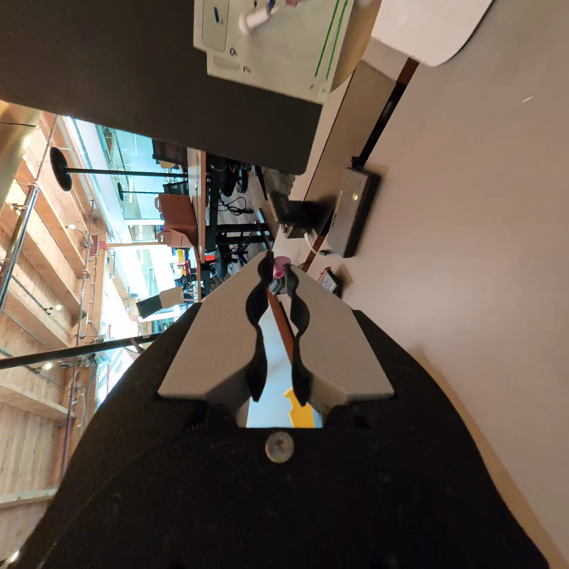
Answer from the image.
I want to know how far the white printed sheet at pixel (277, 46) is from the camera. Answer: Approximately 18.2 centimeters.
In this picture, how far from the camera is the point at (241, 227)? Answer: Looks like 249.5 centimeters.
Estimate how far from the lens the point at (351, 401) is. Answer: Approximately 6.3 centimeters.
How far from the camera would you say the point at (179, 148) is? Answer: The point at (179, 148) sits about 212.4 centimeters away.
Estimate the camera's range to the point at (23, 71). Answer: Roughly 20.0 centimeters.
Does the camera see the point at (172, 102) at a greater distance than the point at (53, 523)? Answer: yes
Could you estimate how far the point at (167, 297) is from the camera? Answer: It's about 259.7 centimeters away.
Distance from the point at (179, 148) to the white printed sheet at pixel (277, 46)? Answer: About 238.7 centimeters, straight-line.
